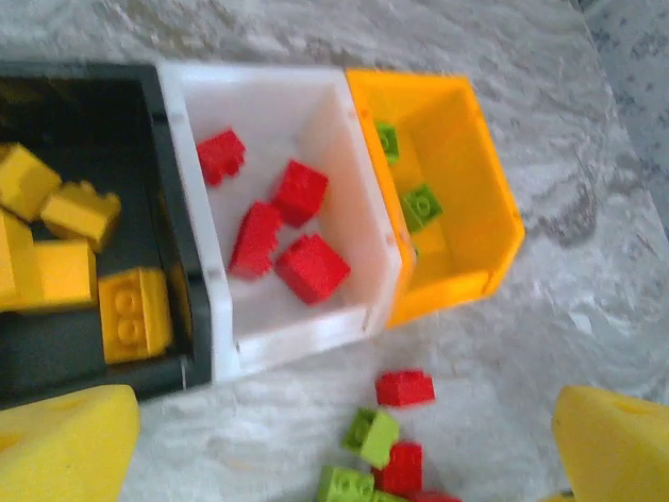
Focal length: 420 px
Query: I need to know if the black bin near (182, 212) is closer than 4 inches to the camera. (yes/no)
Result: No.
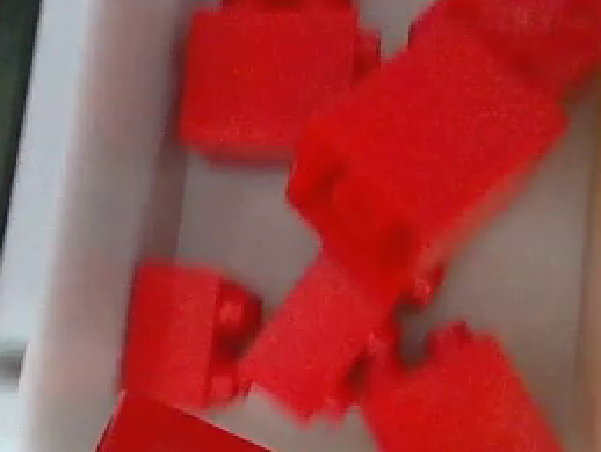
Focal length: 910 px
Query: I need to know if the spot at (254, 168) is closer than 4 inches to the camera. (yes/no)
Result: No.
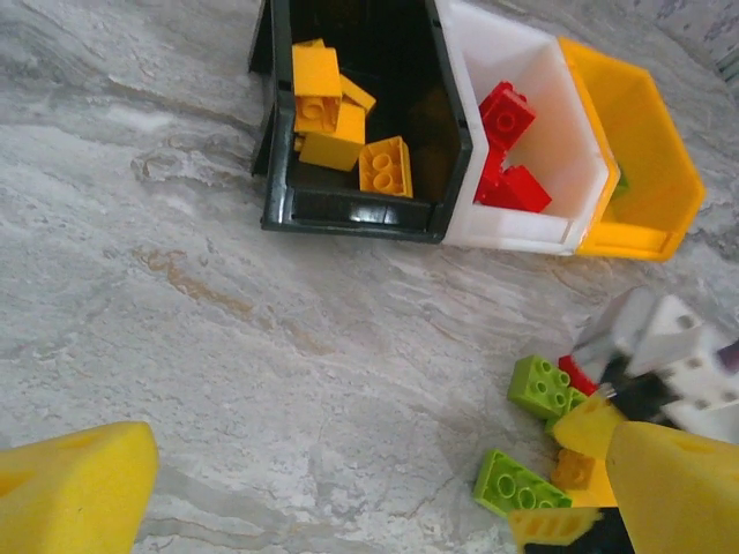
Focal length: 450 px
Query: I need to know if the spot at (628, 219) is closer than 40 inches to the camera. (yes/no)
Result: Yes.
